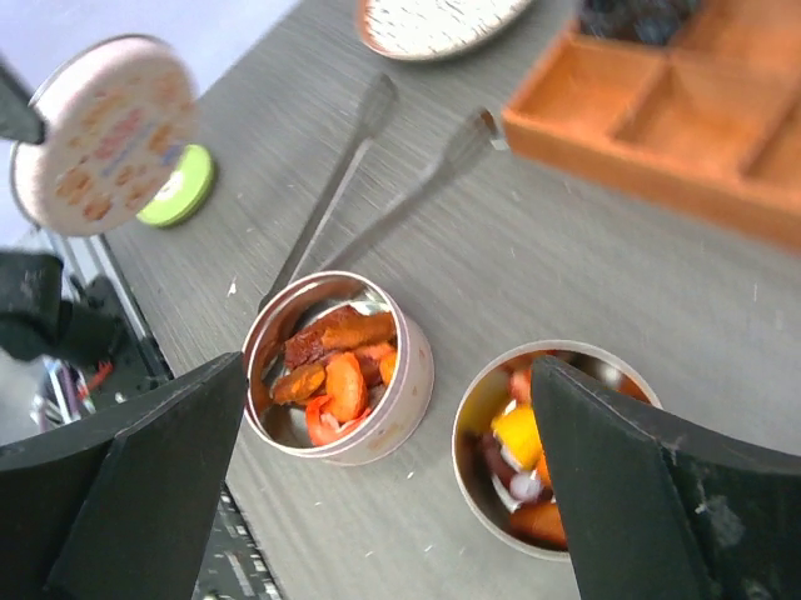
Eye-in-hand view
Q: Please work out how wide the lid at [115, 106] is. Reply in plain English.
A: Best guess: 122mm.
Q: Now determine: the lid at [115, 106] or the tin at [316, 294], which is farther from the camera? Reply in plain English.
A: The tin is further away.
